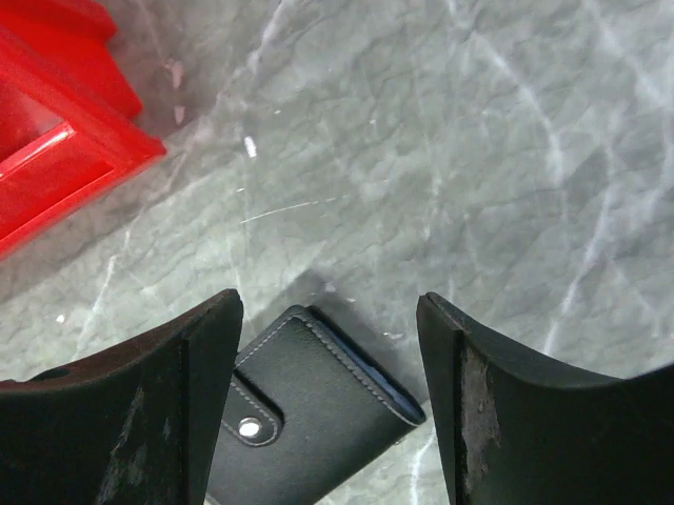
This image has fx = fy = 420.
Q1. What's the spatial distance between the surface at column 438, row 72 and the surface at column 641, row 337? Tell me briefly.
A1. They're about 138 mm apart.

Q2. What's the spatial distance between the surface at column 602, row 45 and the surface at column 509, row 265? Tell me briefly.
A2. They're about 86 mm apart.

Q3. What's the spatial distance between the surface at column 72, row 251 and the surface at column 193, row 80? Tell me briefly.
A3. They're about 98 mm apart.

Q4. If I'm looking through this camera, how far away is the surface at column 72, row 251? Tell me briefly.
A4. Maybe 189 mm.

Q5. Find the depth of the surface at column 602, row 45. Tell me briefly.
A5. Roughly 146 mm from the viewpoint.

Q6. Give me the range from the camera to the surface at column 509, row 265. Tell me briefly.
A6. Depth: 170 mm.

Q7. Looking at this photo, would you say the surface at column 641, row 337 is nearer to the camera than the surface at column 110, row 479?
A7. no

Q8. Determine whether the surface at column 438, row 72 is located at a distance greater than 370 mm from the camera.
A8. no

